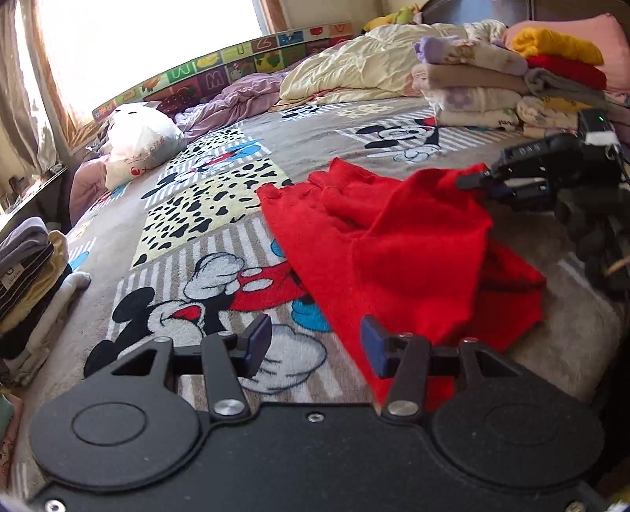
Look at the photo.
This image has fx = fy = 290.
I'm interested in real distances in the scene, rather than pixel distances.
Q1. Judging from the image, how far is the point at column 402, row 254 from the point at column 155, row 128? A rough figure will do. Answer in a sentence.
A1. Measured in 3D, the distance from the point at column 402, row 254 to the point at column 155, row 128 is 1078 millimeters.

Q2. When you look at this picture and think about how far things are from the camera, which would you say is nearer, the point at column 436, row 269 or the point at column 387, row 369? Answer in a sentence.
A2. Between the point at column 436, row 269 and the point at column 387, row 369, the one closer to the camera is the point at column 387, row 369.

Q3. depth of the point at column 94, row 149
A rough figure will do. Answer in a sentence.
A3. The point at column 94, row 149 lies at roughly 1100 millimeters from the camera.

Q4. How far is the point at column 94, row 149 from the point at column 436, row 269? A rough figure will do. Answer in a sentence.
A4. distance from the point at column 94, row 149 to the point at column 436, row 269 is roughly 1594 millimeters

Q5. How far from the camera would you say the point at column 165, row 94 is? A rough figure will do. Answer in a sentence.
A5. From the lens, the point at column 165, row 94 is about 1358 millimeters away.

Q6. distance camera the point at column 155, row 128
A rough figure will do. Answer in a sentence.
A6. The point at column 155, row 128 appears at a camera distance of 925 millimeters.

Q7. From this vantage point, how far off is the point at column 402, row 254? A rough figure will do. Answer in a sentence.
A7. The distance between the lens and the point at column 402, row 254 is 250 millimeters.

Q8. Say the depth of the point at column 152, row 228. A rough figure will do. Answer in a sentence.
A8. The distance between the lens and the point at column 152, row 228 is 519 millimeters.

